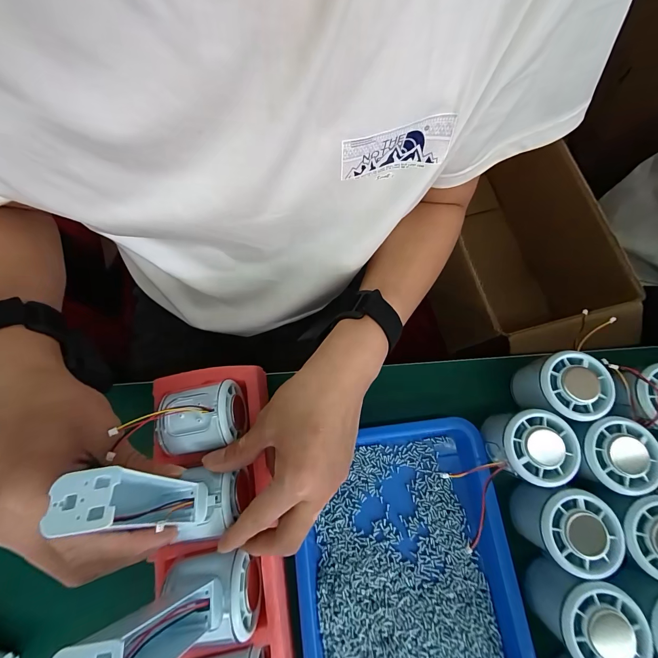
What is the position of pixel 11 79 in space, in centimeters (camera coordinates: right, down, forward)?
(-13.5, -10.6, 13.2)

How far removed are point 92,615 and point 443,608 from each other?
0.329m

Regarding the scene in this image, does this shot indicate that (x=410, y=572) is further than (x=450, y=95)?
Yes

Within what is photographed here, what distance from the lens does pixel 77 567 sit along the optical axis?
0.534 ft

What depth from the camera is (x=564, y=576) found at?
0.765 feet

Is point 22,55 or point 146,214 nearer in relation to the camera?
point 22,55

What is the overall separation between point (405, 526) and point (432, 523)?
2.4 cm

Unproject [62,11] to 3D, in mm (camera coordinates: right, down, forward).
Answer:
(-100, -119, 117)

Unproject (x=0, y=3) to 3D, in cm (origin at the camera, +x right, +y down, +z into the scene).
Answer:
(-12.1, -12.0, 11.4)

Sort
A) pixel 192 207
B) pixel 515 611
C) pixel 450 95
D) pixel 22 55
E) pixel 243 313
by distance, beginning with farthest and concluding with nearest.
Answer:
pixel 243 313
pixel 515 611
pixel 192 207
pixel 450 95
pixel 22 55

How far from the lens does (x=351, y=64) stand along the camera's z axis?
0.142 metres

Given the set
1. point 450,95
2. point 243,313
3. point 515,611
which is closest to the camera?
point 450,95

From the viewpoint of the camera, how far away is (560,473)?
0.241 metres

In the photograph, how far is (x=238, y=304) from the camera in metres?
0.349

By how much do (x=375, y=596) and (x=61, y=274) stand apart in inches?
16.23

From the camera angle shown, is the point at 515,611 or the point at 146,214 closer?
the point at 146,214

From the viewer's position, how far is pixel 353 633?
251 millimetres

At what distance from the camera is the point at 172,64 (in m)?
0.130

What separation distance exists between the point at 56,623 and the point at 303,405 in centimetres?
32.4

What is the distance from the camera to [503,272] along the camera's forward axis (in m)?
0.678

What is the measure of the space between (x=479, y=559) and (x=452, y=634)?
0.059 m

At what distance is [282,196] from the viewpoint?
20.6 cm

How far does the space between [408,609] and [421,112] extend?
1.199ft
